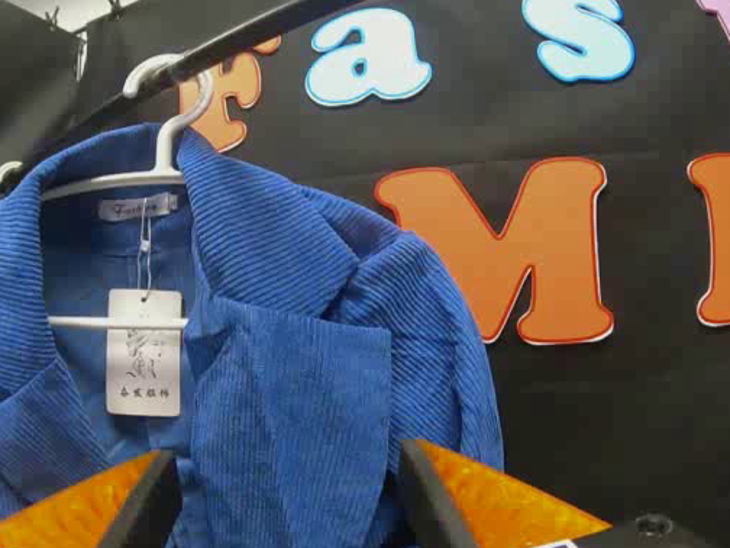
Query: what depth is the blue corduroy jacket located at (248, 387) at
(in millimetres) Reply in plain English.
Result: The camera sees the blue corduroy jacket located at (248, 387) at a depth of 235 millimeters.
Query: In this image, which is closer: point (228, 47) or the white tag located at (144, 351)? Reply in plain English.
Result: Between the white tag located at (144, 351) and point (228, 47), the nearer to the camera turns out to be point (228, 47).
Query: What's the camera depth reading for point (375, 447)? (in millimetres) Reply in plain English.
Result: Point (375, 447) lies at roughly 240 millimeters from the camera.
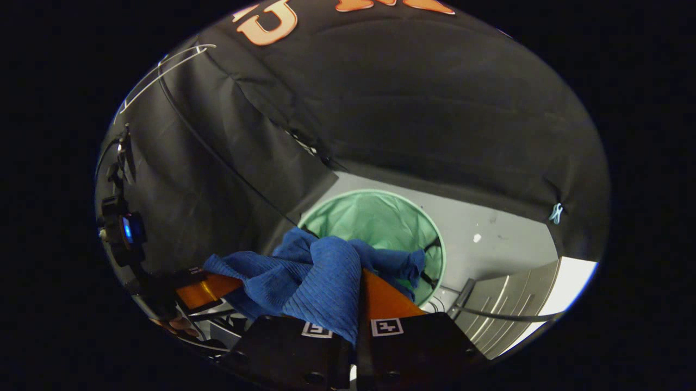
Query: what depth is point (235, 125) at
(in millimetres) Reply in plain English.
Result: The camera sees point (235, 125) at a depth of 617 millimeters.
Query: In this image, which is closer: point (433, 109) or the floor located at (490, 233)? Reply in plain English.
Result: Between the floor located at (490, 233) and point (433, 109), the nearer to the camera turns out to be point (433, 109).
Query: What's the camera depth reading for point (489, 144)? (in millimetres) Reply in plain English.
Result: Point (489, 144) lies at roughly 424 millimeters from the camera.
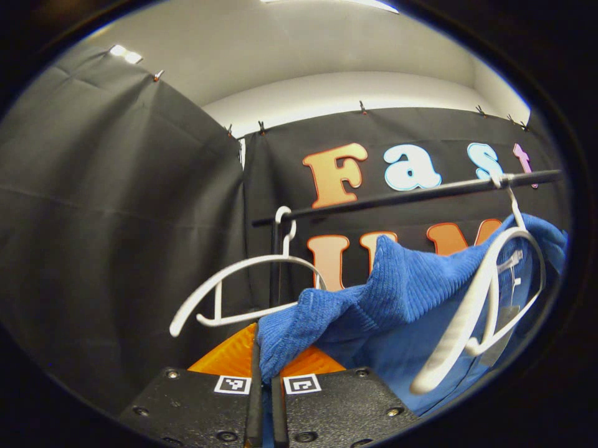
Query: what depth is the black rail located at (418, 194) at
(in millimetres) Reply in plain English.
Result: The camera sees the black rail located at (418, 194) at a depth of 220 millimeters.
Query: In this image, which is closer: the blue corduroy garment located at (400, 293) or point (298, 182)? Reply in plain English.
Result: Between point (298, 182) and the blue corduroy garment located at (400, 293), the nearer to the camera turns out to be the blue corduroy garment located at (400, 293).
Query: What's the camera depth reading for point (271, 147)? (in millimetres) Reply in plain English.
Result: Point (271, 147) lies at roughly 869 millimeters from the camera.
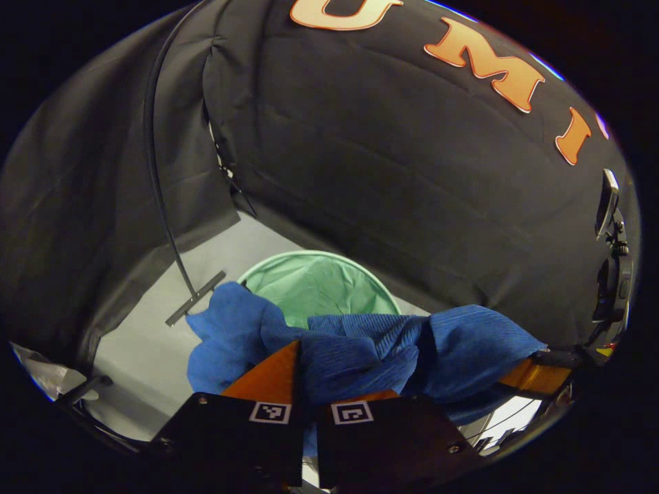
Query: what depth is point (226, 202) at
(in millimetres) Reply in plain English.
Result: The camera sees point (226, 202) at a depth of 782 millimeters.
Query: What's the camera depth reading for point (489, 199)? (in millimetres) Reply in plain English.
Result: Point (489, 199) lies at roughly 538 millimeters from the camera.
